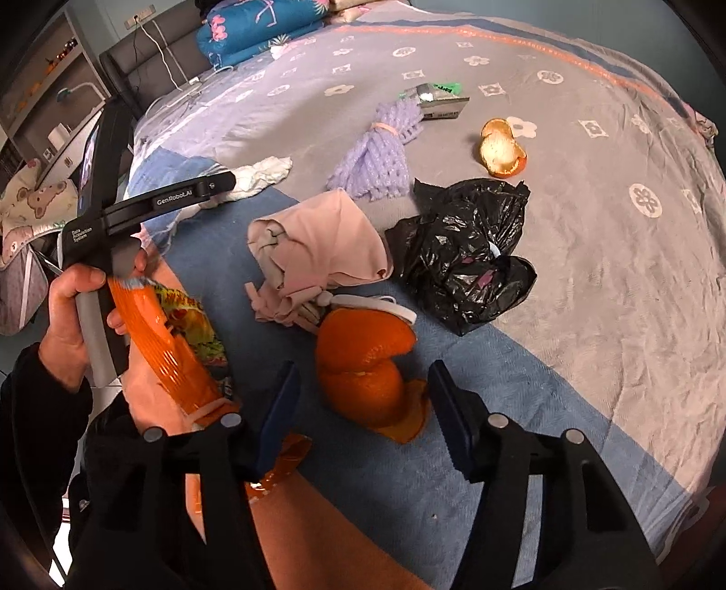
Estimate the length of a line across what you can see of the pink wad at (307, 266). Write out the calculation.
Physical span ≈ 8.8 cm
Endpoints: (246, 291), (381, 238)
Span in pixels = √((381 - 246)² + (291 - 238)²) = 145 px
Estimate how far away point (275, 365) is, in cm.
15.5
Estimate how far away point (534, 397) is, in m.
0.118
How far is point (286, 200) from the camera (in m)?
0.233
